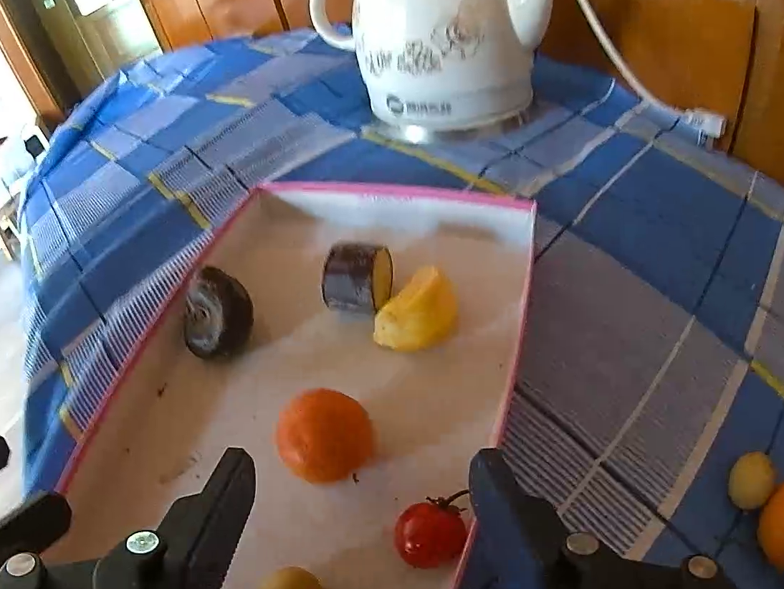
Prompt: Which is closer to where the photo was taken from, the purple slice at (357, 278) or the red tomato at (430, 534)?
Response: Pretty sure it's the red tomato.

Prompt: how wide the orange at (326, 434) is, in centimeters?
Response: Probably around 3.9 centimeters.

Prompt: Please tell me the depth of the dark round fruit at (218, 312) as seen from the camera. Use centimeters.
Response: The camera is 21.8 centimeters from the dark round fruit at (218, 312).

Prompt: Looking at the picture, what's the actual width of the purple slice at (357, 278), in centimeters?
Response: Looks like 3.6 centimeters.

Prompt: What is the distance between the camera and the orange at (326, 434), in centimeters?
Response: I'd say 16.4 centimeters.

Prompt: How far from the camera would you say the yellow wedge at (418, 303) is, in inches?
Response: The camera is 7.8 inches from the yellow wedge at (418, 303).

